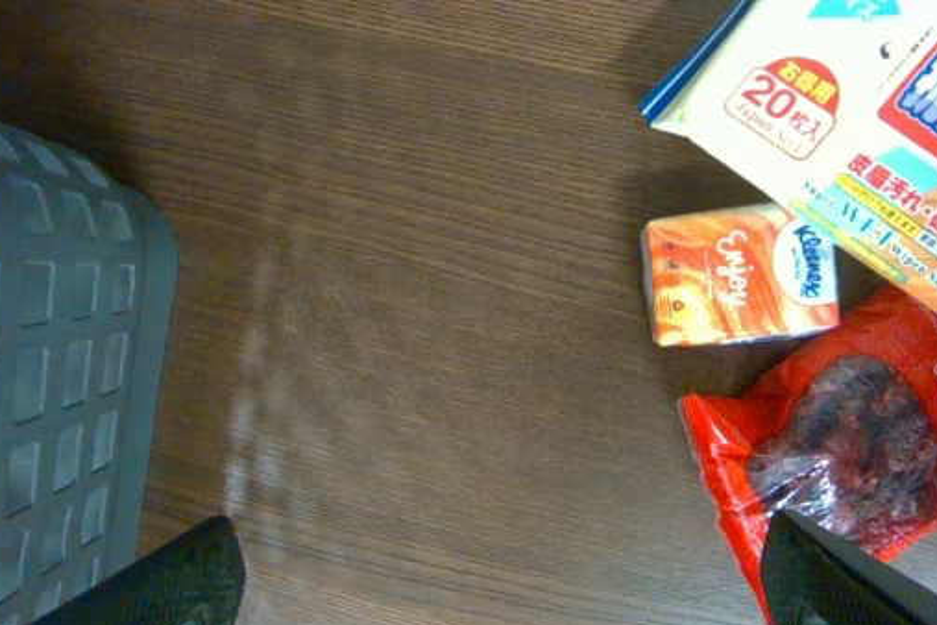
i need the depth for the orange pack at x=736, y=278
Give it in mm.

247 millimetres from the camera.

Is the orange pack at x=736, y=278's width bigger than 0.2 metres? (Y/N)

N.

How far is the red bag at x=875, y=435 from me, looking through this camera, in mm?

Looks like 242 millimetres.

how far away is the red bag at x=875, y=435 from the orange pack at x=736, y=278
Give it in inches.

I'd say 3.3 inches.

